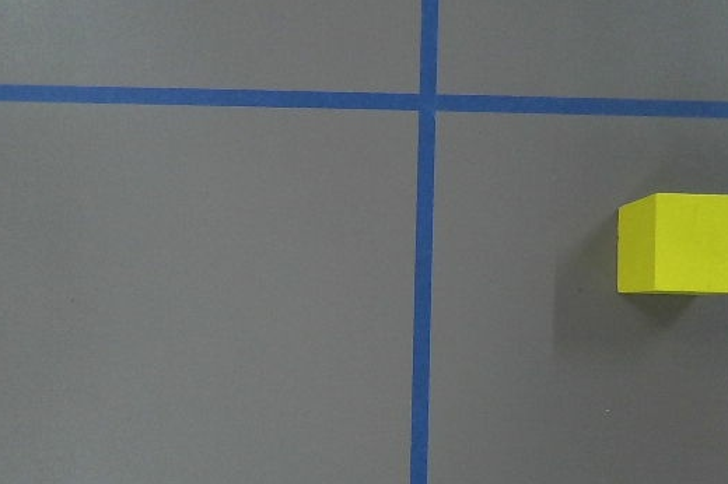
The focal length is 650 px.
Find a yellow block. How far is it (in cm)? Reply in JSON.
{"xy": [685, 244], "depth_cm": 33.1}
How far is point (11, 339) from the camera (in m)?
0.380
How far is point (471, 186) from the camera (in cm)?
38.2
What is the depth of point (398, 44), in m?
0.383
